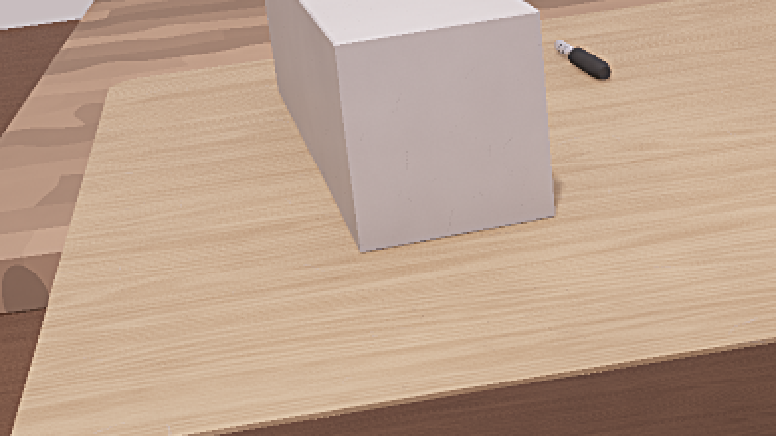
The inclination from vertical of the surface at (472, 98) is 0 deg.
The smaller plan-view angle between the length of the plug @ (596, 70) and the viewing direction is 9 deg.
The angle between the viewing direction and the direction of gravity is 69 deg.
